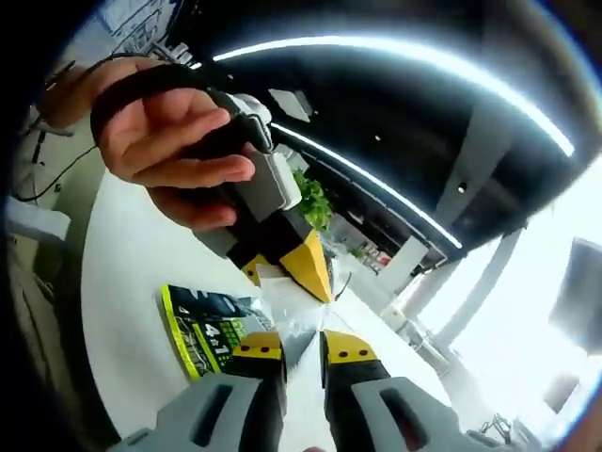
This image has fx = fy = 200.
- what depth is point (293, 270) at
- Point (293, 270) sits about 11.5 cm away.
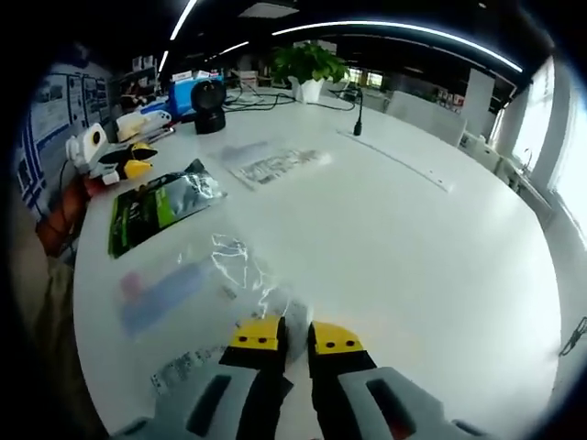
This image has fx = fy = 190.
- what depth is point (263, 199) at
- Point (263, 199) sits about 22.0 cm away.
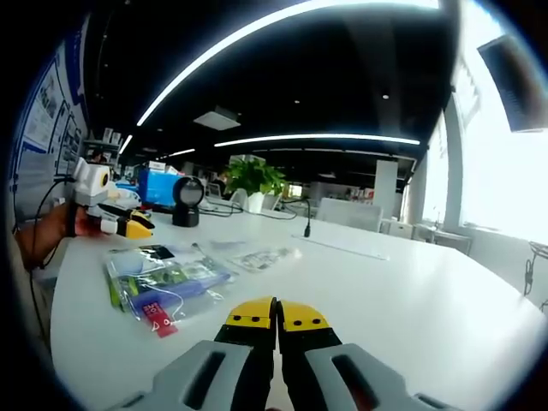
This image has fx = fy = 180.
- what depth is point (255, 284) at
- Point (255, 284) sits about 22.0 cm away.
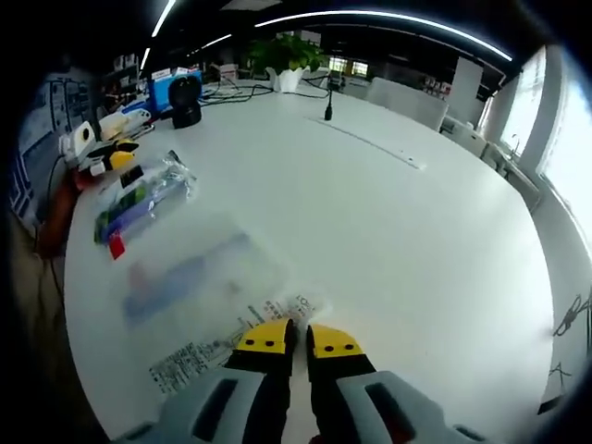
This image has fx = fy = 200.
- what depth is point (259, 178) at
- Point (259, 178) sits about 23.1 cm away.
